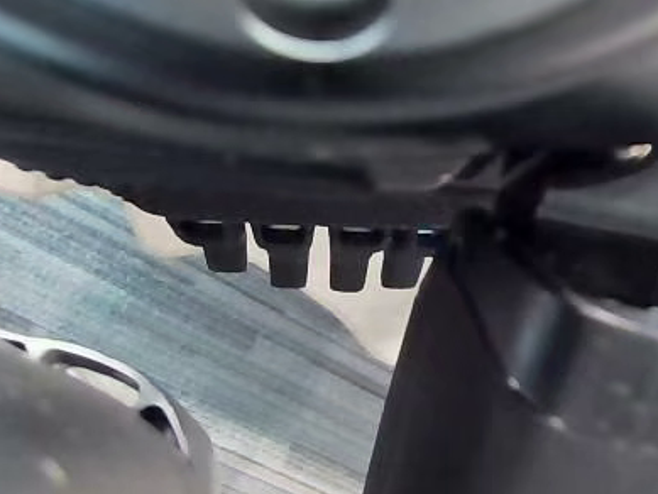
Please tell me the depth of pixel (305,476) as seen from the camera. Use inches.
approx. 24.6 inches
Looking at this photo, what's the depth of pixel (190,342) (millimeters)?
approx. 622 millimeters
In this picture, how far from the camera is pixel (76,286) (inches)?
approx. 23.4 inches
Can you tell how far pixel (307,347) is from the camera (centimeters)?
approx. 67.3 centimeters
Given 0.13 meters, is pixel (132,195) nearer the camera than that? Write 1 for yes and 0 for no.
1
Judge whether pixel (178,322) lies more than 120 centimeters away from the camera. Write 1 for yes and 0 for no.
0
